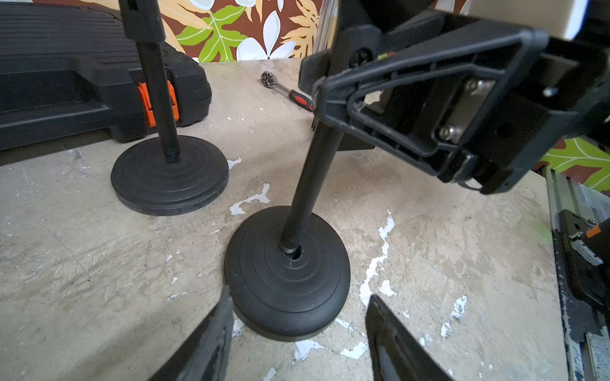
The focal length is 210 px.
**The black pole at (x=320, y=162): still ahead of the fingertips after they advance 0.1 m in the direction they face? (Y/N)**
N

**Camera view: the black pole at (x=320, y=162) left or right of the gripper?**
Right

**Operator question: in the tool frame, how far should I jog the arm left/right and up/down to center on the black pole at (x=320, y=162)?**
0.011 m to the right, 0.043 m up

